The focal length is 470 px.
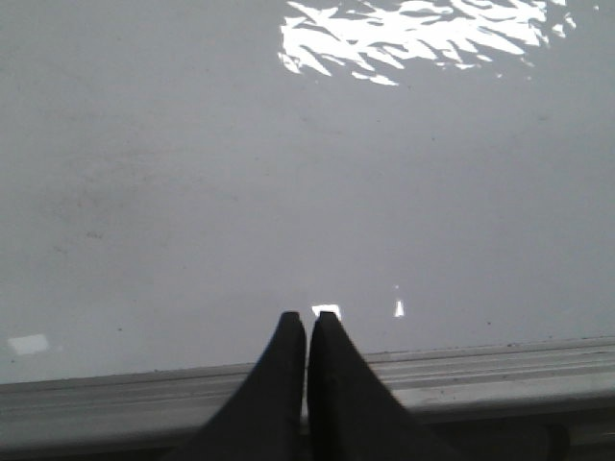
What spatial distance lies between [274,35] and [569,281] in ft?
0.522

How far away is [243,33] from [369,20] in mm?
55

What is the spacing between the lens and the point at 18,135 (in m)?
0.190

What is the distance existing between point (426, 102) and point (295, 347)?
0.141 meters

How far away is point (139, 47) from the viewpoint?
0.200m

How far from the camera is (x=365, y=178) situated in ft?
0.645

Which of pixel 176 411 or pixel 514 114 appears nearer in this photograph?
pixel 176 411

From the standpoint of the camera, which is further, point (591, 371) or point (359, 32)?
point (359, 32)

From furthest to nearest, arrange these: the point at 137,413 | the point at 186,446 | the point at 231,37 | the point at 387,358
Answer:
1. the point at 231,37
2. the point at 387,358
3. the point at 137,413
4. the point at 186,446

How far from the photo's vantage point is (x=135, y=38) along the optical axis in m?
0.201

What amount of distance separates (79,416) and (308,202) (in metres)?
0.109

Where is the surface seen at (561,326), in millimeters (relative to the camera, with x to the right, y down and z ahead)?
(99, 45, 188)

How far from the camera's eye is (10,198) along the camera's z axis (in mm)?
184

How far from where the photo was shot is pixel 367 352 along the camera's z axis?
18.2cm

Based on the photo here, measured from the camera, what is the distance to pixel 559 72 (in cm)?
20.5

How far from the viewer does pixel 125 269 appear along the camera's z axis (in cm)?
18.3

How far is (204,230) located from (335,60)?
9.1cm

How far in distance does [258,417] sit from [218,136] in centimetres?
14.3

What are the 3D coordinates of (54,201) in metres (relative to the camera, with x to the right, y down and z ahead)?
(-0.099, -0.004, 0.186)

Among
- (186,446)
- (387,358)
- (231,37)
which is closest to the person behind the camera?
(186,446)

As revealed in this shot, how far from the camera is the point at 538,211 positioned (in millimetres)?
197

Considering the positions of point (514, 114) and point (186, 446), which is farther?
point (514, 114)

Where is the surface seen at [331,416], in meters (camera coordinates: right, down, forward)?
(0.004, 0.031, 0.073)
